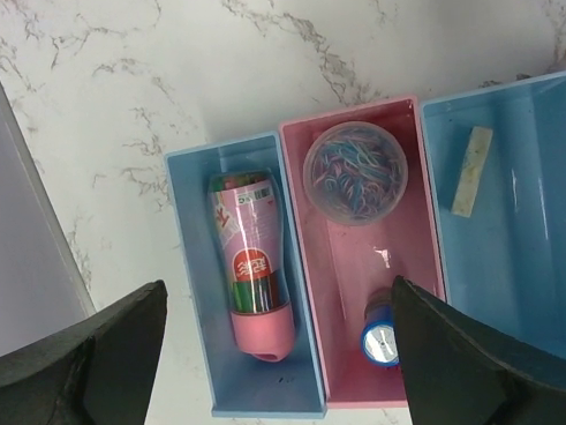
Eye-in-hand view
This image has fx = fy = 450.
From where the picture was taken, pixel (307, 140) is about 0.268 m away.
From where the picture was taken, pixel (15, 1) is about 0.370 m away.
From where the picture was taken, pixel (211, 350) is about 0.287 m away.
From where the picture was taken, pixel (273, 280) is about 0.298 m away.
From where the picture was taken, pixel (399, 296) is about 0.138 m away.
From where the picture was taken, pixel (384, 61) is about 0.302 m away.
